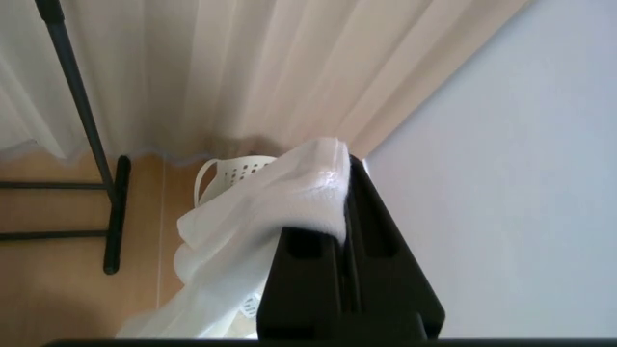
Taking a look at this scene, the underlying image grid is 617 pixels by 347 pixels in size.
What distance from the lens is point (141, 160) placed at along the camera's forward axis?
116.8 centimetres

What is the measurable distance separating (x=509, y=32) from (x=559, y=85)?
0.204 meters

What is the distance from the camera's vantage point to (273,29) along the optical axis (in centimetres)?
73.5

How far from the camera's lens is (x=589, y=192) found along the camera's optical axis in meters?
0.671

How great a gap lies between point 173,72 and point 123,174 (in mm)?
466

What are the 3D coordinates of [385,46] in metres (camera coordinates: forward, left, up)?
(0.866, -0.210, 0.354)

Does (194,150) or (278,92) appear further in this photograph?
(194,150)

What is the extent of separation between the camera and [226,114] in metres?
1.036

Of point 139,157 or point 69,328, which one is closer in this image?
point 69,328

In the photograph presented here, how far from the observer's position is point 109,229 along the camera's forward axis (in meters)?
0.995

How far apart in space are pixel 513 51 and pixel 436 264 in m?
0.677

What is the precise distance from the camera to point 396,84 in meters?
1.029

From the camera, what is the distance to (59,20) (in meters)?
0.443

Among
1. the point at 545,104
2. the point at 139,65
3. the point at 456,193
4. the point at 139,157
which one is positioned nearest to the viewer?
the point at 545,104

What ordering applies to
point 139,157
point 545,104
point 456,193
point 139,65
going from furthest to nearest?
point 139,157 > point 456,193 > point 139,65 > point 545,104

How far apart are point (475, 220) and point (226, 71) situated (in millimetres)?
839

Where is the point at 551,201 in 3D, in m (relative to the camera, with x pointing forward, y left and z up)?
(0.735, -0.570, -0.063)

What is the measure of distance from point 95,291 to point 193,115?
60.4 cm

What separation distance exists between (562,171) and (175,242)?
111.9 centimetres

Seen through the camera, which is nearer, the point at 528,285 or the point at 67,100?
the point at 528,285

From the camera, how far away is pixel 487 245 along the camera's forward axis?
885 mm

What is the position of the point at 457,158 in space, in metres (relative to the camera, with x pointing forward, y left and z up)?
(0.983, -0.464, 0.052)

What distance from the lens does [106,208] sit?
104.6cm
